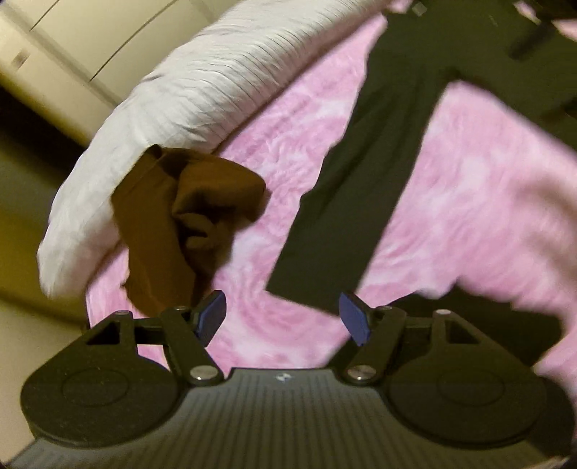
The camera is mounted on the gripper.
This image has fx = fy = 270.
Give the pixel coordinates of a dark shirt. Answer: (361, 195)
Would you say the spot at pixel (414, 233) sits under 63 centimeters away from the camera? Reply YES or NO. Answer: YES.
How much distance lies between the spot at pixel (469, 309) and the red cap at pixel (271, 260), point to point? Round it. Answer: Not in view.
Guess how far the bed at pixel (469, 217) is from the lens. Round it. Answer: 26 centimeters.
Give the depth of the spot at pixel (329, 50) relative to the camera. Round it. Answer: 47 centimeters.
